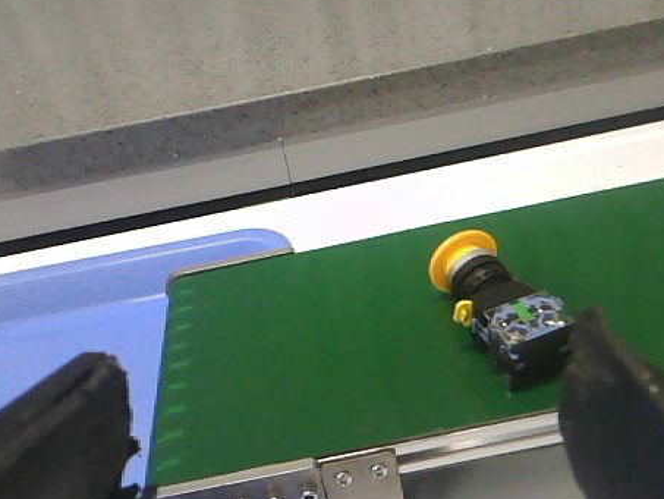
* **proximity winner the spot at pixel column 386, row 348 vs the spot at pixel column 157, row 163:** The spot at pixel column 386, row 348
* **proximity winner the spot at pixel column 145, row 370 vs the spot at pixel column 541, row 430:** The spot at pixel column 541, row 430
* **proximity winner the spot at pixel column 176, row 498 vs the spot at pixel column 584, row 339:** The spot at pixel column 584, row 339
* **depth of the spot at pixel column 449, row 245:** 375 millimeters
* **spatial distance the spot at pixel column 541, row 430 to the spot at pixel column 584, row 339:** 225 millimeters
